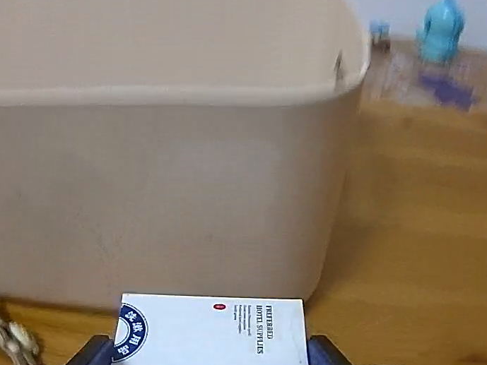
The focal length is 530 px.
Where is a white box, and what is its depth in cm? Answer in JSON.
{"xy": [180, 347], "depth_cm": 13.0}
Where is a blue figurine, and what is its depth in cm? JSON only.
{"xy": [444, 25], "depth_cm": 50.3}
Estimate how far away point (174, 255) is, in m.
0.205
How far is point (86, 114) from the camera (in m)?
0.163
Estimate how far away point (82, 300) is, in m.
0.235
